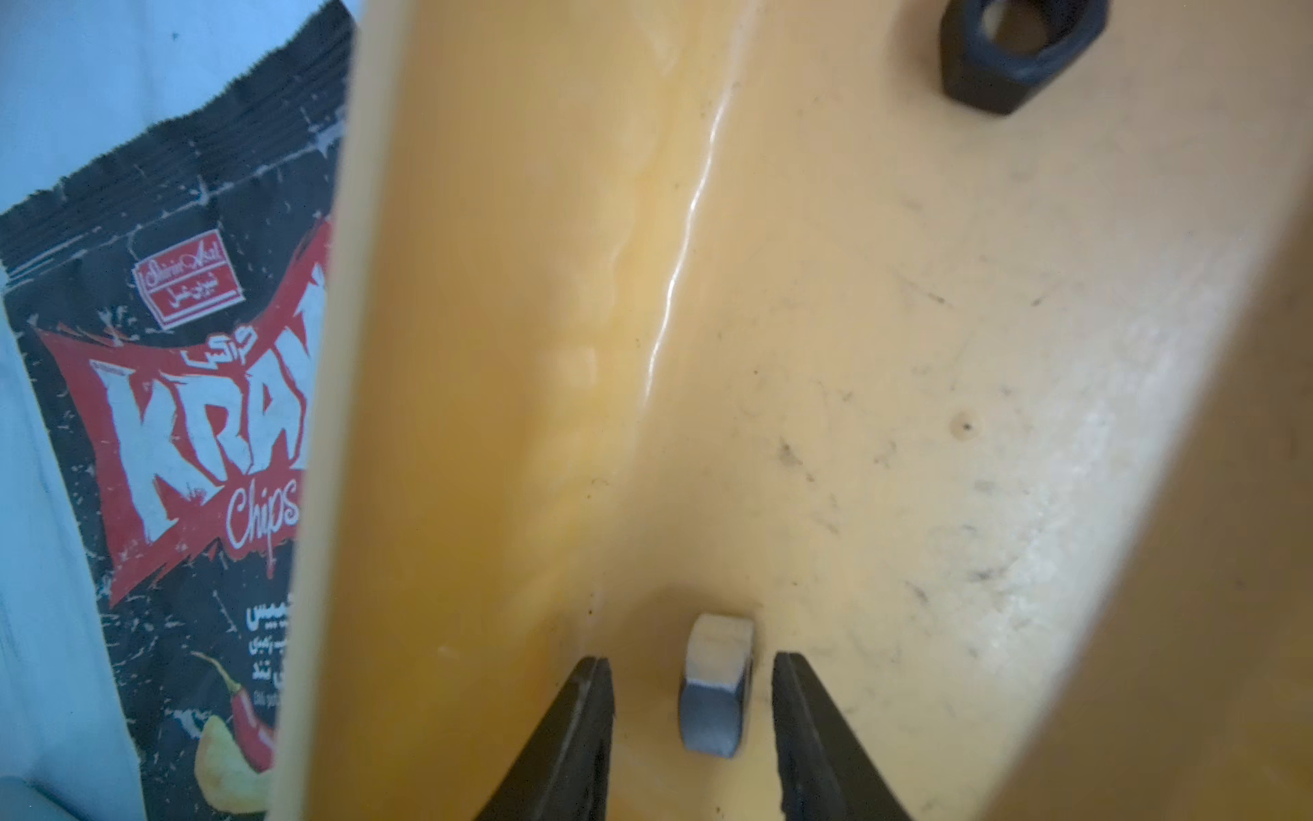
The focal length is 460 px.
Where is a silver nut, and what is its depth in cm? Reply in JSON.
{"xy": [715, 686], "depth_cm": 9.3}
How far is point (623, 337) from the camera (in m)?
0.101
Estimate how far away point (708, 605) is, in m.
0.106
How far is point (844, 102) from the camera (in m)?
0.088
